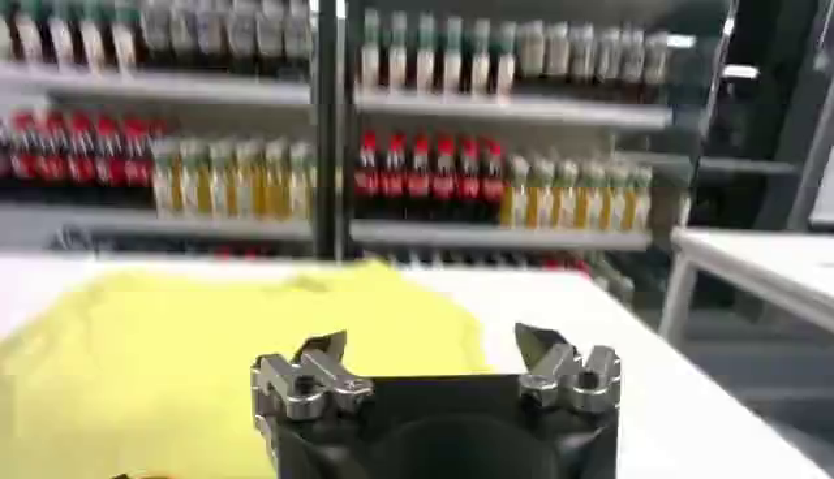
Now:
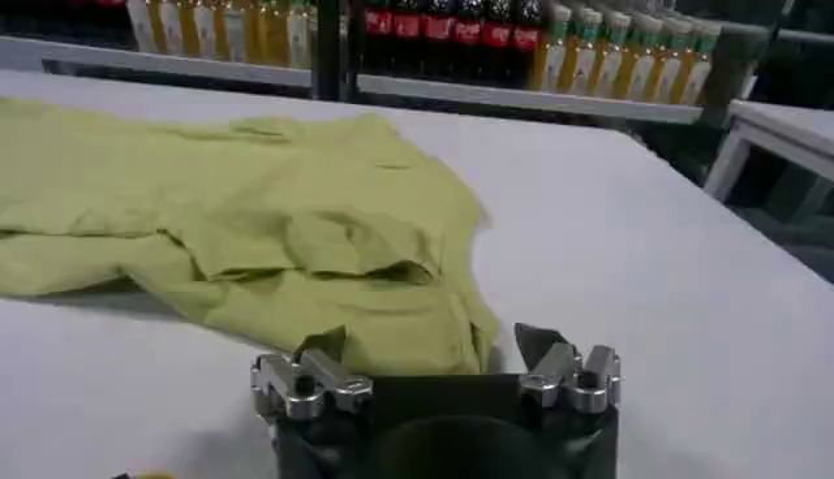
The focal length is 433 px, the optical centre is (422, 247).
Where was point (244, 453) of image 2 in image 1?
out of view
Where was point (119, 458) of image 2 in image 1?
out of view
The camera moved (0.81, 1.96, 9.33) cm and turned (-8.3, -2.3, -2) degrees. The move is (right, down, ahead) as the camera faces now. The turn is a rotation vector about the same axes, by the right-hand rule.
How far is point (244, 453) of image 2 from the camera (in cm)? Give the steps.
Match in image 1: out of view, so can't triangulate
Depth ≈ 17.1 cm
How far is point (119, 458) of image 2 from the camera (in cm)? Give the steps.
Match in image 1: out of view, so can't triangulate
Depth ≈ 16.4 cm
